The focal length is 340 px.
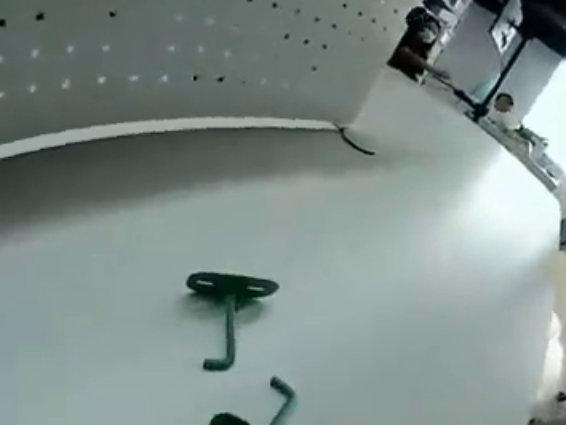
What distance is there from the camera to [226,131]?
12.22 inches

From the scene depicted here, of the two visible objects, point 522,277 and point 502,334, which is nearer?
point 502,334

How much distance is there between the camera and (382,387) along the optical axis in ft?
0.51

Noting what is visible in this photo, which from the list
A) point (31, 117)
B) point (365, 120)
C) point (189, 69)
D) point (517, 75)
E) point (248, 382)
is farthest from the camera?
point (517, 75)

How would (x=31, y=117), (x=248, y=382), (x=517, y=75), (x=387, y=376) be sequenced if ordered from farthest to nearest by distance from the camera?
(x=517, y=75) > (x=31, y=117) > (x=387, y=376) > (x=248, y=382)

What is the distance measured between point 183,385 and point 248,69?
0.26 m

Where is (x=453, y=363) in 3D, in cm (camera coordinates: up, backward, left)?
(-9.5, -18.9, -11.6)

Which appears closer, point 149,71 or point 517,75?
point 149,71

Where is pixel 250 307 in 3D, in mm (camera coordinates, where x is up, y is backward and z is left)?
(-49, -168, 17)

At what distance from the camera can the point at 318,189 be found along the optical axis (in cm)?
28.8

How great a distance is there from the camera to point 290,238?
0.22 metres

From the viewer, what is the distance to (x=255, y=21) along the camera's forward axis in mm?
252

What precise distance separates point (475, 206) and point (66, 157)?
0.50 meters

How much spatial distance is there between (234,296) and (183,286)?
0.089 ft

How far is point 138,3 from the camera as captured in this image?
0.18 metres

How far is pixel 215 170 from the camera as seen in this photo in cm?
25.2

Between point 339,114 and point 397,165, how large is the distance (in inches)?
3.83

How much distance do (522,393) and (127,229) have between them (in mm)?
309

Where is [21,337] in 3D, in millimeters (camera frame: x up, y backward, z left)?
(-49, -108, 115)

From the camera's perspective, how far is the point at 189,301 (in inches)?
6.19

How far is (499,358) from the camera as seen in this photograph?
21.0 cm

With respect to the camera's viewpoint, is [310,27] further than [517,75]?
No

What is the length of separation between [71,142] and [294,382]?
23.1 centimetres
